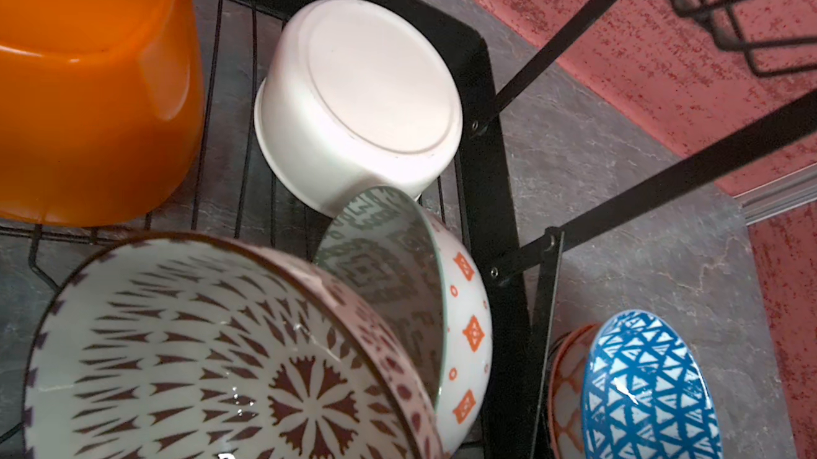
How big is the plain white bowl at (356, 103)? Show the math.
True size ~ 10.8 cm
Opposite edges: (280, 181), (424, 37)
Apparent size = sqrt((424 - 280)**2 + (181 - 37)**2) = 204 px
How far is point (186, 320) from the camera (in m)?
0.123
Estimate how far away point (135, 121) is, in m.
0.143
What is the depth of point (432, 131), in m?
0.216
